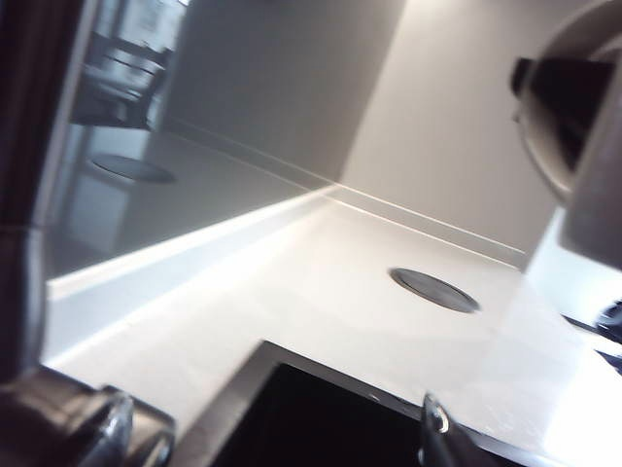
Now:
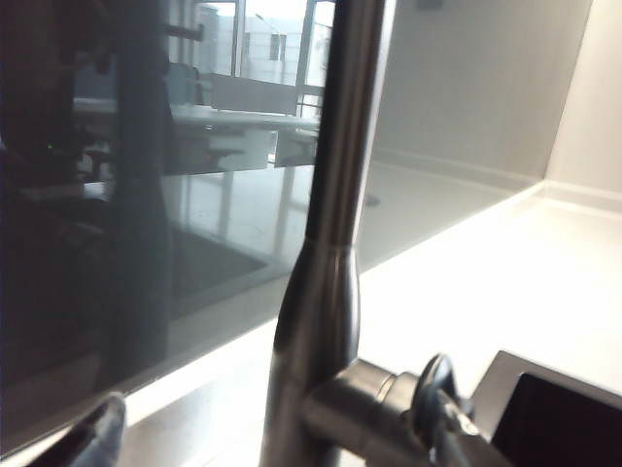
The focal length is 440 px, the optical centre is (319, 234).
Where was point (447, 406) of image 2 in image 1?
on the gripper
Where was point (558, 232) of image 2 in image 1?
[341, 231]
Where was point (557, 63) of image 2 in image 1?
[358, 78]
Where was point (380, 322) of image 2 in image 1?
[140, 312]
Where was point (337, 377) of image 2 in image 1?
[2, 392]
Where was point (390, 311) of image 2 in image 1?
[154, 301]
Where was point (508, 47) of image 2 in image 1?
[313, 49]
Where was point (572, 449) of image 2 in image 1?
[309, 439]
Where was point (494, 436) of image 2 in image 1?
[232, 434]
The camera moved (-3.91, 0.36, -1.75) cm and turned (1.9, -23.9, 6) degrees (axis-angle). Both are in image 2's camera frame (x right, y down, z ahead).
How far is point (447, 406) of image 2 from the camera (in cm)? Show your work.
Same point in image 1: it moves with the camera, so can't triangulate
Depth: about 9.2 cm
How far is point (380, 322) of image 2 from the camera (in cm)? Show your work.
Same point in image 1: (140, 312)
Lens distortion: small
Without the rotation = (140, 312) rotated by (-1.9, 23.9, -6) degrees = (341, 329)
Parallax in x = 341 - 380 = -39 px
Pixels from centre = 341 - 319 = 22 px
Depth = (focal length * move right - pixels from centre * move ahead) / parallax = (440 * (-3.91) - 22 * (-1.75)) / (-39) = (-1720.4 - (-38.5)) / (-39) = -1681.9 / (-39) = 43.1 cm
